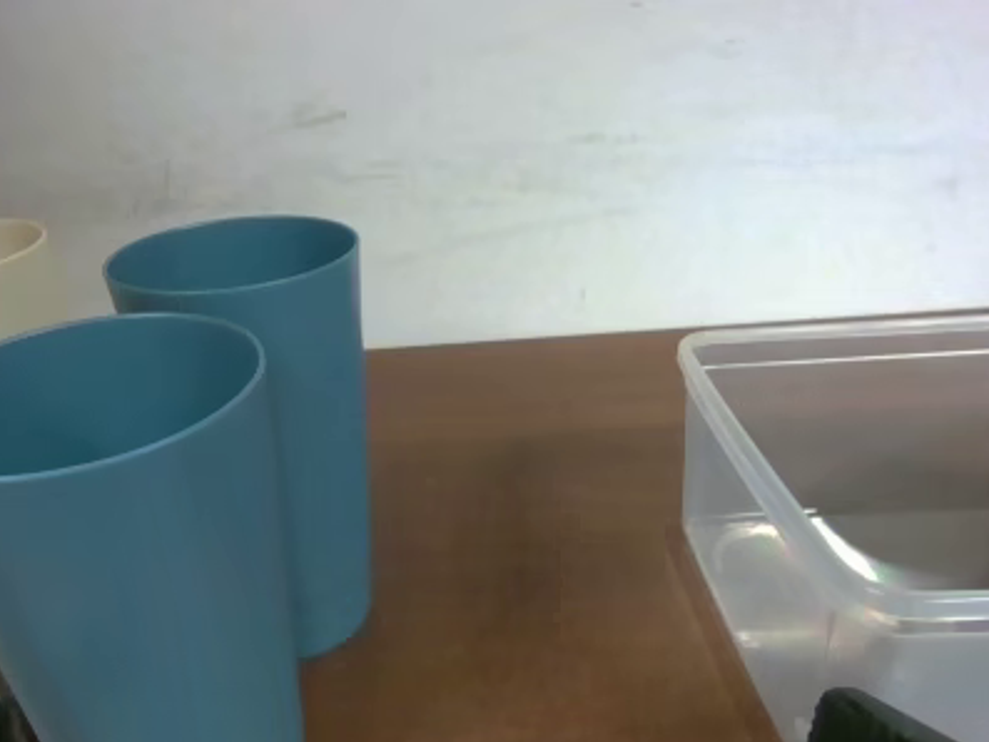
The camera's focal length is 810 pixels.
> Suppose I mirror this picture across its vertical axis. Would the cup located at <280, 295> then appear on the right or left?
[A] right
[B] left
[A]
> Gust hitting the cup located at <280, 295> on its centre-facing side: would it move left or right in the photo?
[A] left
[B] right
[A]
